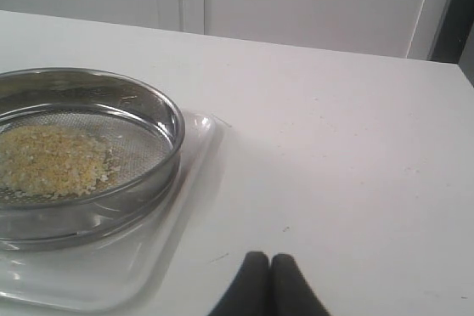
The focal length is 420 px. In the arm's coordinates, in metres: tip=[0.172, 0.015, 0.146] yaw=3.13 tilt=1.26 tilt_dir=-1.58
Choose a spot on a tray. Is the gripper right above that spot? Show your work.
Tray: at (94, 276)
Where the gripper would land: below the image
Error right in the image ≈ -0.115 m
Error up in the image ≈ 0.113 m
Image right, in the arm's axes = (cos(yaw), sin(yaw)) = (cos(3.13), sin(3.13)) = (-1.000, 0.012)
Image up, in the arm's axes = (-sin(yaw), cos(yaw)) = (-0.012, -1.000)
Move = error right · image right + error up · image up = -0.115 · (-1.000, 0.012) + 0.113 · (-0.012, -1.000) = (0.114, -0.114) m
Goal = tip + move = (0.172, 0.015) + (0.114, -0.114) = (0.286, -0.099) m
Distance to move = √(0.114² + (-0.114)²) = 0.161 m
Lined up (within 0.02 m)? 0.161 ≥ 0.02, so no
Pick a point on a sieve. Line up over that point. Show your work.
Sieve: at (119, 110)
Where the gripper would land: below the image
Error right in the image ≈ -0.148 m
Error up in the image ≈ 0.303 m
Image right, in the arm's axes = (cos(yaw), sin(yaw)) = (cos(3.13), sin(3.13)) = (-1.000, 0.012)
Image up, in the arm's axes = (-sin(yaw), cos(yaw)) = (-0.012, -1.000)
Move = error right · image right + error up · image up = -0.148 · (-1.000, 0.012) + 0.303 · (-0.012, -1.000) = (0.144, -0.305) m
Goal = tip + move = (0.172, 0.015) + (0.144, -0.305) = (0.316, -0.290) m
Distance to move = √(0.144² + (-0.305)²) = 0.337 m
Already lined up (within 0.02 m)? 0.337 ≥ 0.02, so no
